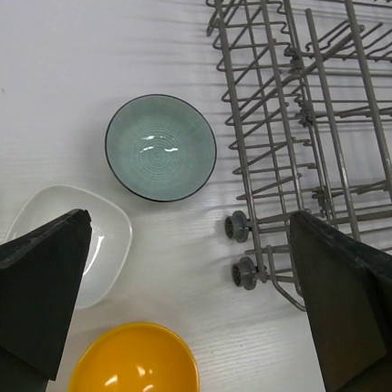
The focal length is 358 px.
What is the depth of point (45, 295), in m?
0.109
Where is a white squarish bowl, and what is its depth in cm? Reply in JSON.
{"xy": [106, 232], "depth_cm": 36.0}
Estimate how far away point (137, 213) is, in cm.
38.7
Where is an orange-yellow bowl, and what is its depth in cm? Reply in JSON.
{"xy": [135, 369], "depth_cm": 33.1}
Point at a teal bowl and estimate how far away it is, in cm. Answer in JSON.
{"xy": [159, 147], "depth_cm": 38.6}
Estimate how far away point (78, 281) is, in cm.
13.8
